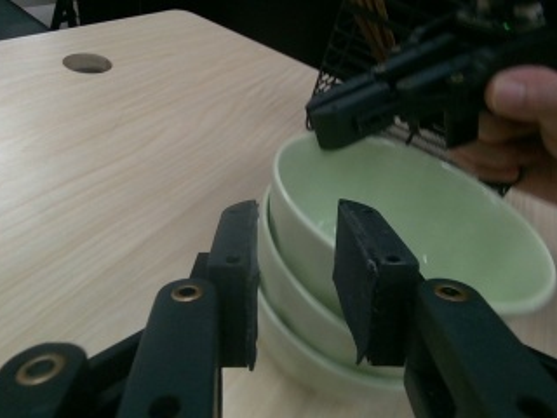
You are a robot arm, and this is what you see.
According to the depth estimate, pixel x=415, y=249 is 22.9 centimetres from the camera.
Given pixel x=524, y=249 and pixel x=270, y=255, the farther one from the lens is pixel x=524, y=249.
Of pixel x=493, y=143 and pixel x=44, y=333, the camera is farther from pixel x=493, y=143.
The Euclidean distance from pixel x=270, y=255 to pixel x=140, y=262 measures 12.0 centimetres.
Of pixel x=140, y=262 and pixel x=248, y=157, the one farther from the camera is pixel x=248, y=157.
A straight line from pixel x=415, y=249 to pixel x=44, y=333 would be 21.1 centimetres long.
